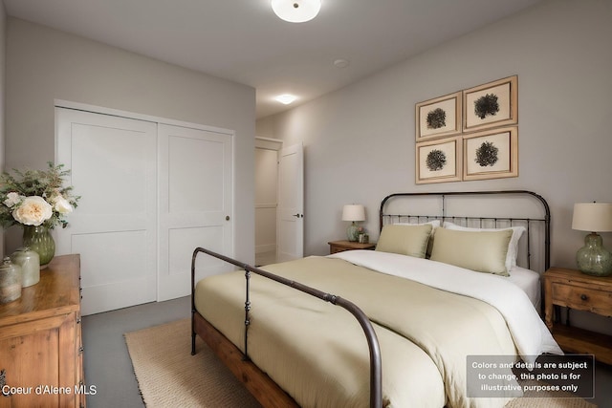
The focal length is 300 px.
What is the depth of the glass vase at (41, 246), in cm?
182.9
